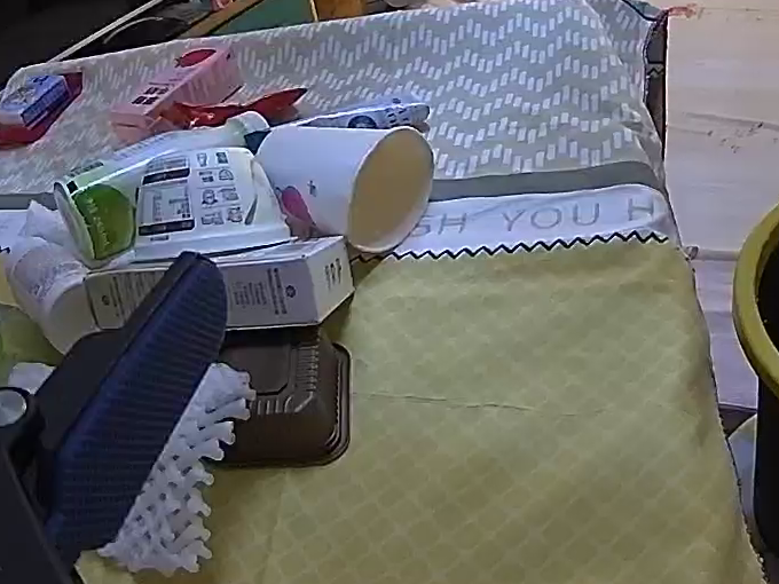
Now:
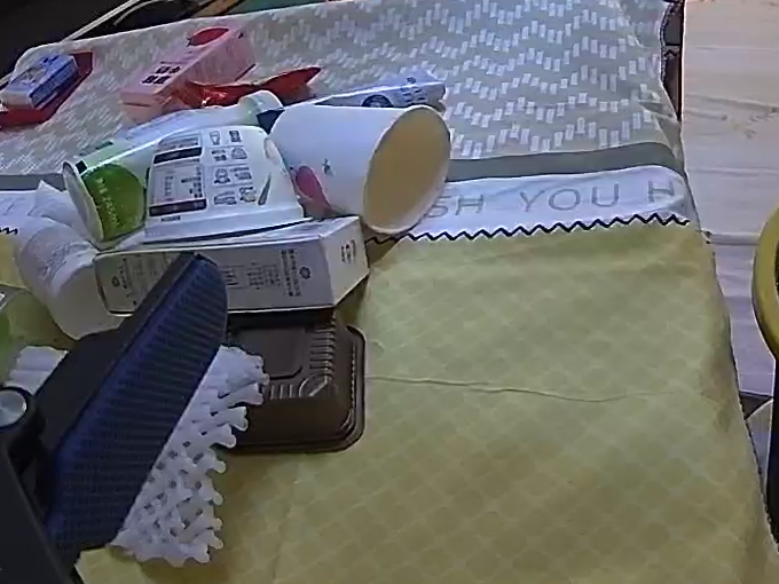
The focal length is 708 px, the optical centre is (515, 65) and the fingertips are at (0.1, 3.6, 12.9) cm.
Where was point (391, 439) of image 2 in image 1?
[374, 454]
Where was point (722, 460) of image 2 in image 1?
[697, 473]
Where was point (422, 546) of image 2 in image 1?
[402, 558]
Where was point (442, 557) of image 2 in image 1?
[423, 568]
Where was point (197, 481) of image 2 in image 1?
[186, 493]
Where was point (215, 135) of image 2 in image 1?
[203, 156]
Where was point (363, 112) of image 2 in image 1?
[348, 133]
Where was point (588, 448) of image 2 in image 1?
[563, 462]
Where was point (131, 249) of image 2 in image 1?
[121, 267]
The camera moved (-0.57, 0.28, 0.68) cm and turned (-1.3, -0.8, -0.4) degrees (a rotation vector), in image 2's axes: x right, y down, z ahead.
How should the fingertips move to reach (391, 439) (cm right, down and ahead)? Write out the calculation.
Same point in image 1: (374, 454)
Lens distortion: too large to triangulate
Estimated depth ≈ 25.0 cm
Right of the camera ≈ -4.9 cm
Down from the camera ≈ 14.9 cm
Offset = (right, down, depth) − fingertips = (-4.9, 14.9, 25.0) − (0.1, 3.6, 12.9) = (-5.0, 11.3, 12.1) cm
Would closing now pinch that exact spot? no
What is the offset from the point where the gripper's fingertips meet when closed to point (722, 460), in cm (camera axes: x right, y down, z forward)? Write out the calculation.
Same point in image 1: (697, 473)
Lens distortion: too large to triangulate
Estimated depth ≈ 22.2 cm
Right of the camera ≈ 7.6 cm
Down from the camera ≈ 14.5 cm
Offset = (right, down, depth) − fingertips = (7.6, 14.5, 22.2) − (0.1, 3.6, 12.9) = (7.5, 10.9, 9.3) cm
Would closing now pinch that exact spot? no
